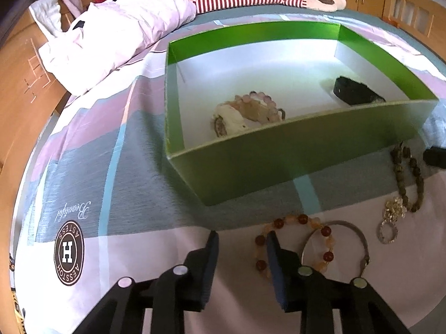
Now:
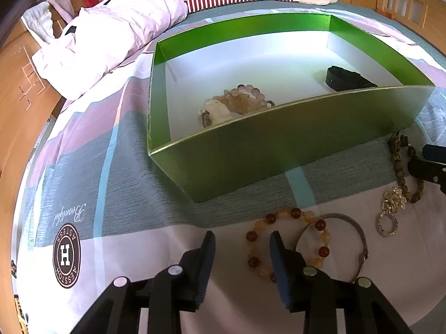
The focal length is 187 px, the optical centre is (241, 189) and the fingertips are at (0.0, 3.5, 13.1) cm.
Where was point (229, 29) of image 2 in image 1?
[240, 34]
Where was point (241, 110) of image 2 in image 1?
[252, 116]
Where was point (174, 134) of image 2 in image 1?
[187, 137]
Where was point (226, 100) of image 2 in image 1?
[237, 105]
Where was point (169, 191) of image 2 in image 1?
[179, 193]
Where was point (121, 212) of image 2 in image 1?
[128, 212]
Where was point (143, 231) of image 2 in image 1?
[151, 232]
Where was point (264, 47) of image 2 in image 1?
[274, 53]
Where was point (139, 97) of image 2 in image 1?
[147, 96]
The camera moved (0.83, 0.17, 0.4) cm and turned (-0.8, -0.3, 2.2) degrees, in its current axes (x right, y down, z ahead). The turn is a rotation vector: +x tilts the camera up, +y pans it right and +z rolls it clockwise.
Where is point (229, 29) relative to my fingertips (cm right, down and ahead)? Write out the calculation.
Match in image 1: (240, 34)
Lens distortion: too large to triangulate
Estimated depth ≈ 17.7 cm
Right of the camera ≈ -1.6 cm
Down from the camera ≈ -20.9 cm
Offset = (right, down, depth) - fingertips = (-1.6, -20.9, 17.7) - (0.0, 3.5, 13.1) = (-1.6, -24.4, 4.6) cm
Would the fingertips close on that exact spot? no
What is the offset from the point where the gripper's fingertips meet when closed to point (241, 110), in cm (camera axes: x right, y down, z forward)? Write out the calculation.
Match in image 1: (252, 116)
Lens distortion: small
Corrected for the turn = (252, 116) rotated by (0.8, 0.3, -2.2) degrees = (250, 113)
Disparity in x = 250 - 241 = 9 px, too small to triangulate
Estimated depth ≈ 15.2 cm
Right of the camera ≈ 0.0 cm
Down from the camera ≈ -6.8 cm
Offset = (right, down, depth) - fingertips = (0.0, -6.8, 15.2) - (0.0, 3.5, 13.1) = (0.0, -10.3, 2.1) cm
Would the fingertips close on that exact spot? no
